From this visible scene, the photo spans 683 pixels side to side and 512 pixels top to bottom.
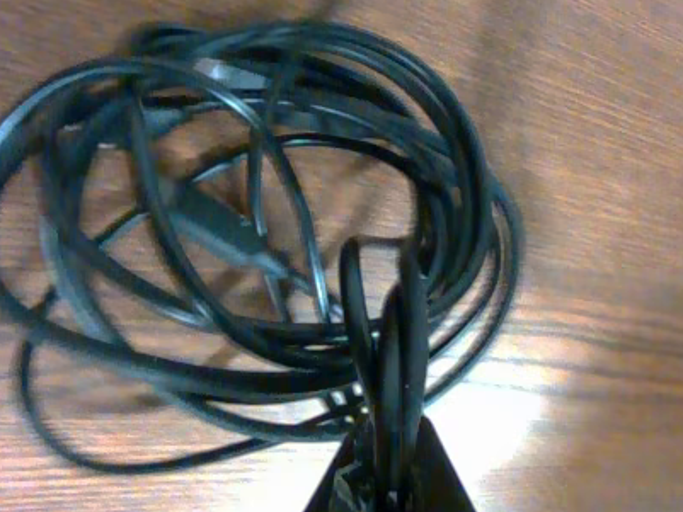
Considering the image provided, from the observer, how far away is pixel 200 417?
0.151 m

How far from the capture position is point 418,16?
16.3 cm

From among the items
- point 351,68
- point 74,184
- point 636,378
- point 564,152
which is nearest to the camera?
point 74,184

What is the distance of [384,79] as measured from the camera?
0.527ft

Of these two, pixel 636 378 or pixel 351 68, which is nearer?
pixel 351 68

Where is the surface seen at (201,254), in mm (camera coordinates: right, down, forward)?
(-36, -1, 152)

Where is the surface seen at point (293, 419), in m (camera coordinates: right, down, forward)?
(-0.013, 0.048, 0.165)

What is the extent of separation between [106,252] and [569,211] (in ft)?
0.485

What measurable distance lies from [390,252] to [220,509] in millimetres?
88

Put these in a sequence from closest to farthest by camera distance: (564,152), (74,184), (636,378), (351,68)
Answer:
1. (74,184)
2. (351,68)
3. (564,152)
4. (636,378)

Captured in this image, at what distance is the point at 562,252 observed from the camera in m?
0.192

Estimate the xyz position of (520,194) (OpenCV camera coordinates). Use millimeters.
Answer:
(61, -21, 183)

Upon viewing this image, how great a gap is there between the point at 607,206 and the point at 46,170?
177 mm

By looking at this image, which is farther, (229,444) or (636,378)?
(636,378)

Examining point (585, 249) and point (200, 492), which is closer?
point (200, 492)

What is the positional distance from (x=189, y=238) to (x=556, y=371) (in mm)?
136

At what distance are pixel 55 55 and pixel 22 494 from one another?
10.6 centimetres

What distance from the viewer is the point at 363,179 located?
0.537 feet

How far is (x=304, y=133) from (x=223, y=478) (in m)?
0.099

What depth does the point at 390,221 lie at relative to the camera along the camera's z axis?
0.551 feet

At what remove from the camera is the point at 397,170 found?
166mm

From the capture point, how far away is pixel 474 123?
6.84 inches

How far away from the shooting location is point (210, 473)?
159 mm
